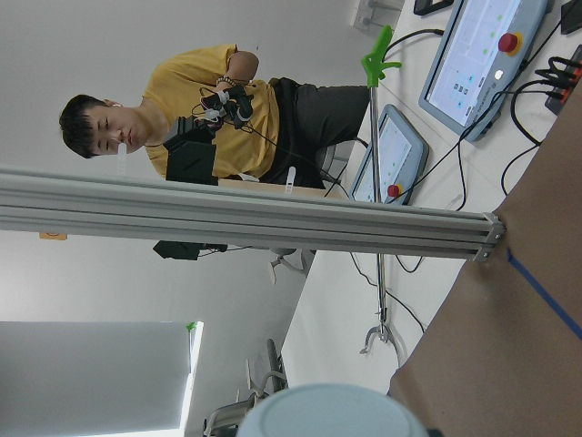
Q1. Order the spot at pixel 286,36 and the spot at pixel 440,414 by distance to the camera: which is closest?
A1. spot at pixel 440,414

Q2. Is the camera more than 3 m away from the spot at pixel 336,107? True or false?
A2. False.

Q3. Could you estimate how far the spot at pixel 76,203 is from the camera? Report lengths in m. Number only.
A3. 0.414

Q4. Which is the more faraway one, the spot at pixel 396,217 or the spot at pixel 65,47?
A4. spot at pixel 65,47

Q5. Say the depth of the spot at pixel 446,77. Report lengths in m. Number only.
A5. 0.845

